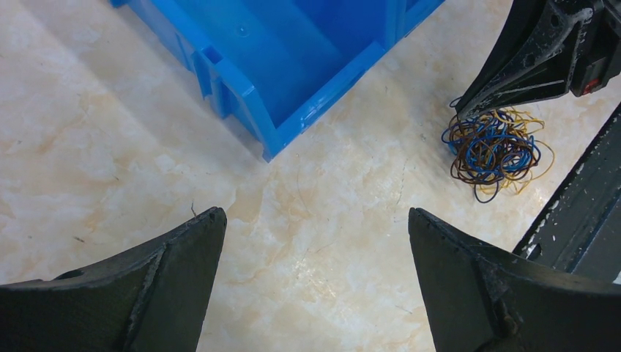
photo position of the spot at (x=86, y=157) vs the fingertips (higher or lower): higher
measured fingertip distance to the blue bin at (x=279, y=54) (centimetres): 21.7
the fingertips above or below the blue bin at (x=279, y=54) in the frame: below
